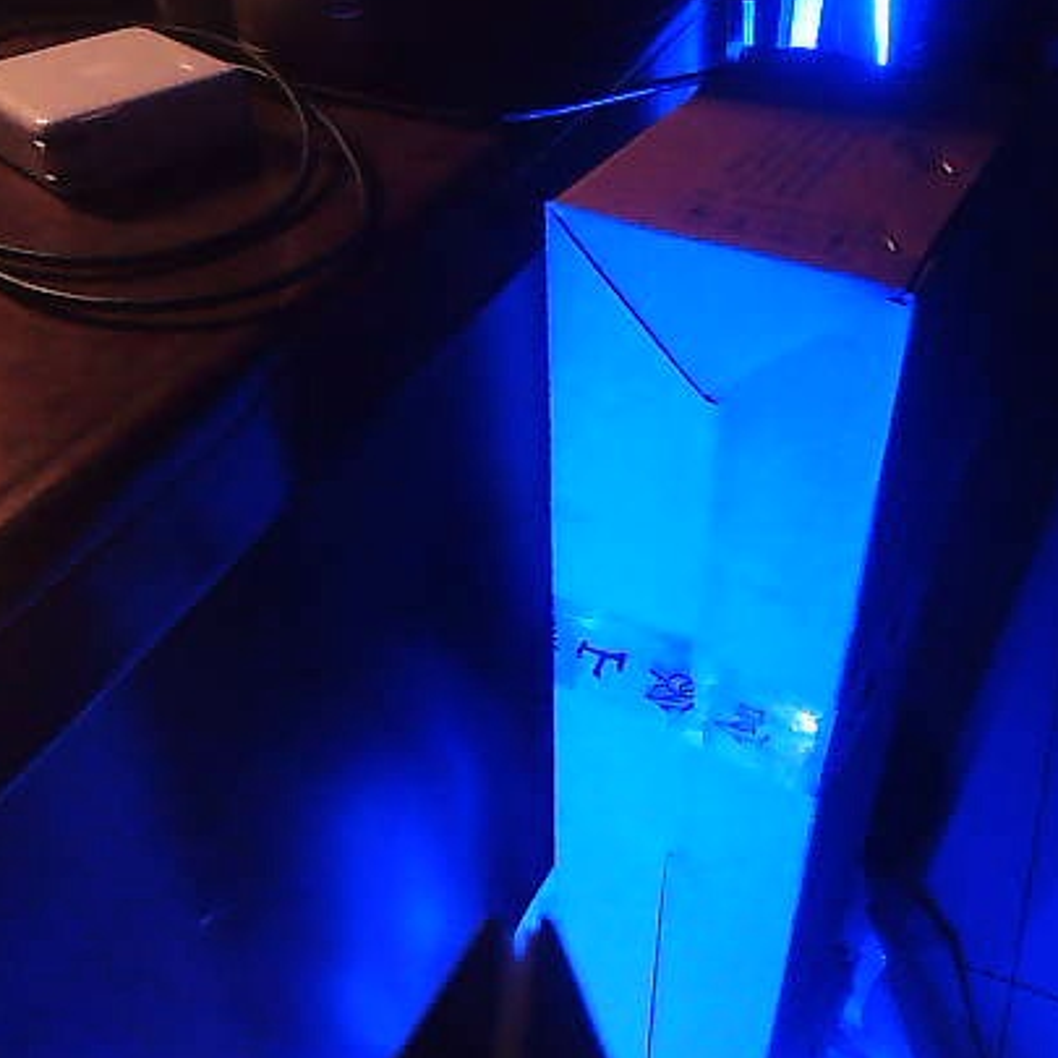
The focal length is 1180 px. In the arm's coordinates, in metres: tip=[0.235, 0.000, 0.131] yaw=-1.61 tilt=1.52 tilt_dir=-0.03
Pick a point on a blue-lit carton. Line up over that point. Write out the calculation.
Blue-lit carton: at (735, 638)
Where the gripper would land: below the picture
Gap right in the picture: about 0.039 m
Gap up in the picture: about 0.258 m
Picture right, in the arm's axes = (cos(yaw), sin(yaw)) = (cos(-1.61), sin(-1.61)) = (-0.039, -0.999)
Picture up, in the arm's axes = (-sin(yaw), cos(yaw)) = (0.999, -0.039)
Move = gap right * picture right + gap up * picture up = 0.039 * (-0.039, -0.999) + 0.258 * (0.999, -0.039) = (0.256, -0.049) m
Target = tip + move = (0.235, 0.000) + (0.256, -0.049) = (0.491, -0.049) m
Length of the move = sqrt(0.256^2 + (-0.049)^2) = 0.261 m
Already lined up (within 0.02 m)? 0.261 >= 0.02, so no
